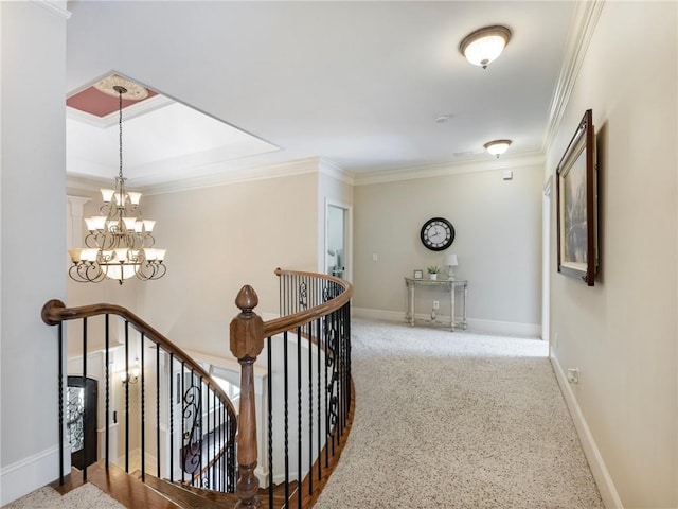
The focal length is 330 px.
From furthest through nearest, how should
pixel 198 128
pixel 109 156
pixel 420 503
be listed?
pixel 109 156 → pixel 198 128 → pixel 420 503

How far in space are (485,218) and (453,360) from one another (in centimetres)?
230

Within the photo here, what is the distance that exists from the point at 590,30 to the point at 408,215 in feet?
11.5

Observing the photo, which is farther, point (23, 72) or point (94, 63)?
point (94, 63)

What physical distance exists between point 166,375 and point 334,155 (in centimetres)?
471

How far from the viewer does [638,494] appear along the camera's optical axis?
3.96ft

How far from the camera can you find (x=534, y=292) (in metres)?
4.48

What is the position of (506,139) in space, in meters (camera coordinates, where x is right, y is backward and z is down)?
(2.01, -3.89, -1.38)

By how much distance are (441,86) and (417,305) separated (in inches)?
132

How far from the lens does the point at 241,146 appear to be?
4.70 metres

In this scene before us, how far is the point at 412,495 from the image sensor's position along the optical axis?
5.21 feet

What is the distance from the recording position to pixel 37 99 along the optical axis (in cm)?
159

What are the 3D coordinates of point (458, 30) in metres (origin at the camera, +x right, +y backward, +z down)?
(0.74, -2.02, -1.39)

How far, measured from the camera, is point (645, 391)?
1.15m

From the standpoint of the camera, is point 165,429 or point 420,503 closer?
point 420,503

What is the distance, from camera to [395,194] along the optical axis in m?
5.40

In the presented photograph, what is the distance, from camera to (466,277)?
16.0ft

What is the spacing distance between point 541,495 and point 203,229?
223 inches

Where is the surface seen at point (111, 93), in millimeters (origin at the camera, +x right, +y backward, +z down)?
(-2614, -3744, -1846)

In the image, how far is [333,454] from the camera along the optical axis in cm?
195

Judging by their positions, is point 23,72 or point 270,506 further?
point 23,72

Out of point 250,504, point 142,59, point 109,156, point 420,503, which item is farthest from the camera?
point 109,156

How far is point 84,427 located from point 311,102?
294 centimetres
